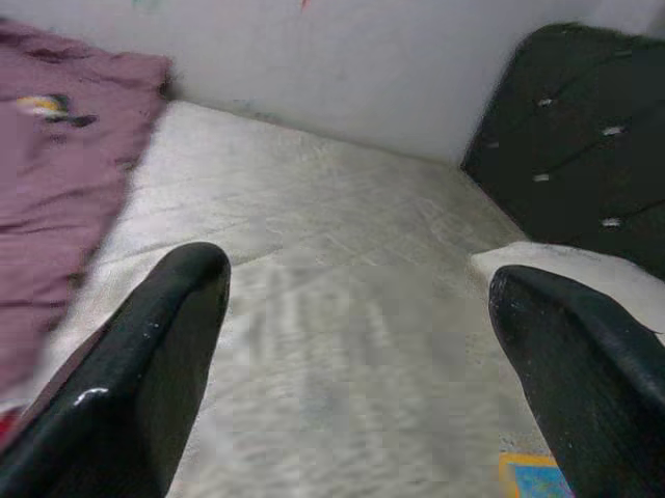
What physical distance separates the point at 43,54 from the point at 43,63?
1.53 inches

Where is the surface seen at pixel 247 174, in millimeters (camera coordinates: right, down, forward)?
(-208, -179, 1019)

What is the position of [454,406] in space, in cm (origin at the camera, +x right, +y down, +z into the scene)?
(16.9, 22.1, 59.7)

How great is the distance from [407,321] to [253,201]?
1.382 ft

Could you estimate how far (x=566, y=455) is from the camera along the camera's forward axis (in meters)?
0.073

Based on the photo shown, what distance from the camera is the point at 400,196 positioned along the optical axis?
3.947 feet

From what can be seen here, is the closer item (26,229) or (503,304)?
(503,304)

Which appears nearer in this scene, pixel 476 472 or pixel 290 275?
pixel 476 472

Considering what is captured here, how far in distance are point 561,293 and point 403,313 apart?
67.7cm

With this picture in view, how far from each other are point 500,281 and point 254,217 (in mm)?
794

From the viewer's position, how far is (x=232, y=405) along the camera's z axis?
0.495 metres

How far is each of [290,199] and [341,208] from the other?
0.127 m

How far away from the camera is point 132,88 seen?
1163mm

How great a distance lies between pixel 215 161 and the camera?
1.031 meters

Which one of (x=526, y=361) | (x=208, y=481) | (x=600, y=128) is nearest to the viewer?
(x=526, y=361)

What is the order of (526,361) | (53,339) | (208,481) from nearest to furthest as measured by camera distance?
(526,361), (208,481), (53,339)

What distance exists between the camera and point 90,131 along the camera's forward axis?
92.9cm

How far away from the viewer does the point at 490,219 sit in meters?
1.260

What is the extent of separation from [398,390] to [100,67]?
117.1 cm

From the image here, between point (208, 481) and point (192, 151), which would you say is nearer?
point (208, 481)

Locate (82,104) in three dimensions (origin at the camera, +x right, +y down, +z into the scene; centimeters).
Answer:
(-60.5, -35.0, 101.7)

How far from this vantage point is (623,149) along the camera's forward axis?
3.150 feet

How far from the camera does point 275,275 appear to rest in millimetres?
726
